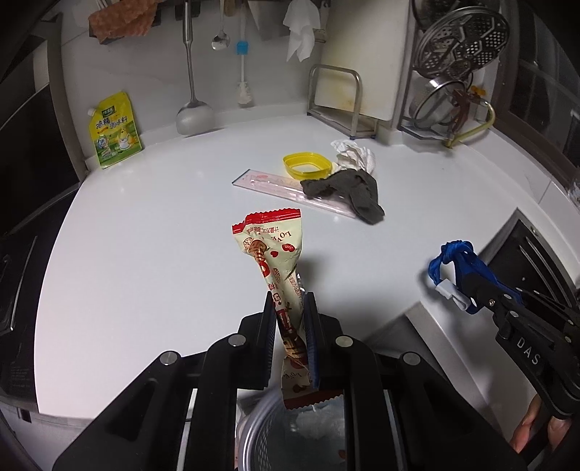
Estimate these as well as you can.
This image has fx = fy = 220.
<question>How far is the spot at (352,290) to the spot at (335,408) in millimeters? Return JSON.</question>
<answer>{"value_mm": 335}</answer>
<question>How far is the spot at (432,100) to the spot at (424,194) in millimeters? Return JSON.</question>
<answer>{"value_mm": 231}</answer>
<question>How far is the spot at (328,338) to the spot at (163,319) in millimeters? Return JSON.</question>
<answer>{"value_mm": 171}</answer>
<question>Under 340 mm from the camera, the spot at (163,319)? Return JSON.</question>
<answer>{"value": true}</answer>
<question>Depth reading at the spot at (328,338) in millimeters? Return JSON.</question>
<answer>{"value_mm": 80}</answer>
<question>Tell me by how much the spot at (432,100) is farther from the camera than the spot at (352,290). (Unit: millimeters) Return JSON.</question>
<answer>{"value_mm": 122}</answer>
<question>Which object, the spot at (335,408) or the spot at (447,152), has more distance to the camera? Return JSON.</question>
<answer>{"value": "spot at (447,152)"}</answer>
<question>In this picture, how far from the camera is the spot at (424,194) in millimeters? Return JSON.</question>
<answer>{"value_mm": 334}</answer>
